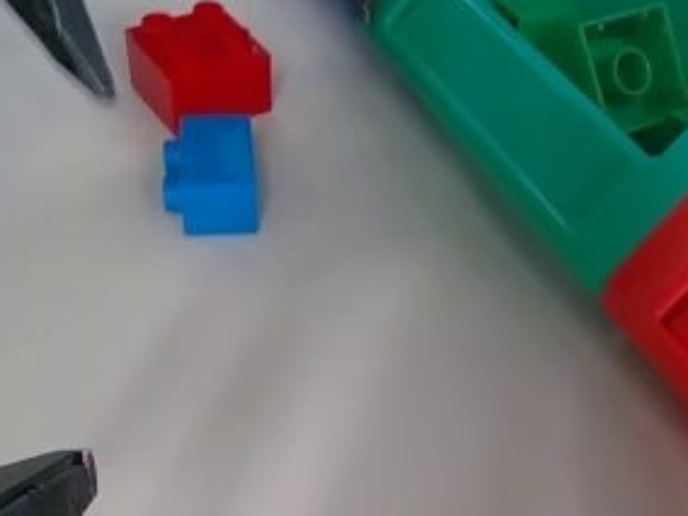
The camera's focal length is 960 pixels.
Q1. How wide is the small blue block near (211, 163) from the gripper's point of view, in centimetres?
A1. 2.2 centimetres

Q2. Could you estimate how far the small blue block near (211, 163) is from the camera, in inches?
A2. 9.5 inches

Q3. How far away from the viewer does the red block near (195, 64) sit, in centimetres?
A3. 26.1 centimetres

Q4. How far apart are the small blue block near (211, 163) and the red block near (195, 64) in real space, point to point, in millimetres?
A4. 38 millimetres

